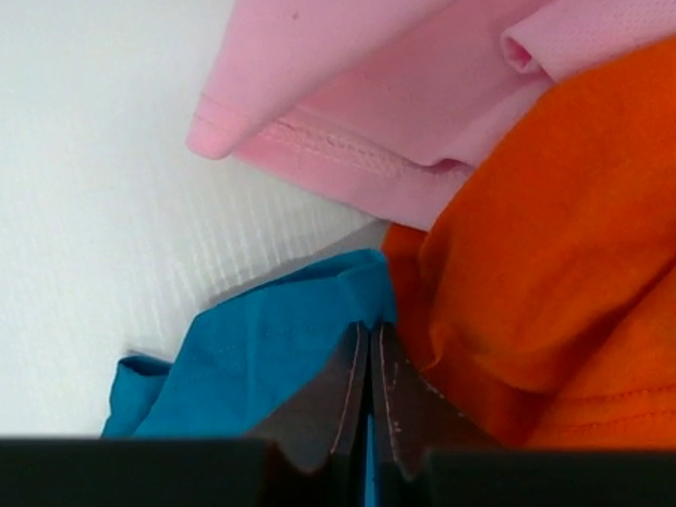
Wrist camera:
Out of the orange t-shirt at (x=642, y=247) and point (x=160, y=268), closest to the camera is the orange t-shirt at (x=642, y=247).
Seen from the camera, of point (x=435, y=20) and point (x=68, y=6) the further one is point (x=68, y=6).
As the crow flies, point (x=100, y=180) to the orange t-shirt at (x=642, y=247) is 172 mm.
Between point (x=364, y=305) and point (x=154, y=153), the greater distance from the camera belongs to point (x=154, y=153).
